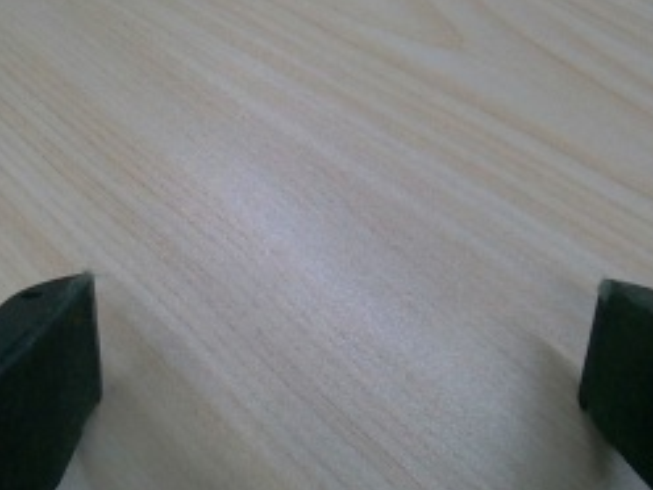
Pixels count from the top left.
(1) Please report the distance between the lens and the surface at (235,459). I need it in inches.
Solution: 3.7 in.
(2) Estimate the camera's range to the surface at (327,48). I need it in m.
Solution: 0.144 m.
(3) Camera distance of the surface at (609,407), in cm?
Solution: 8.6 cm.
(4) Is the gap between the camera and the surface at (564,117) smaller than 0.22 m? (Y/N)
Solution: Y.
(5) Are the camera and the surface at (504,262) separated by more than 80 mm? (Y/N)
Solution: Y.
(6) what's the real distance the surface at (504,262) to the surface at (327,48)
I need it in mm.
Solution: 69 mm.
